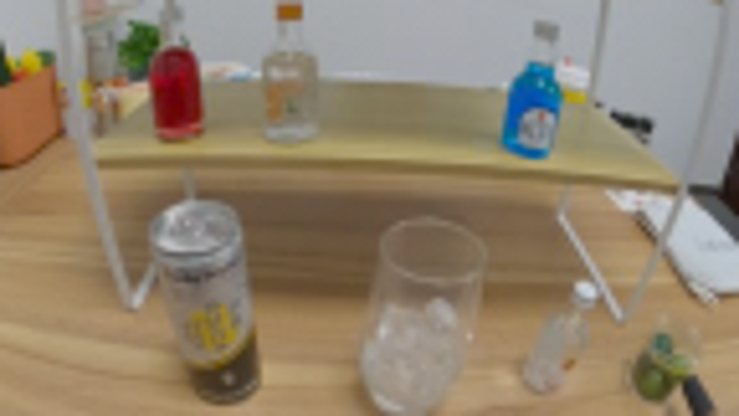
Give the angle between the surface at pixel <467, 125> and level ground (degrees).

Around 1°

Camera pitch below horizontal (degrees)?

Around 31°

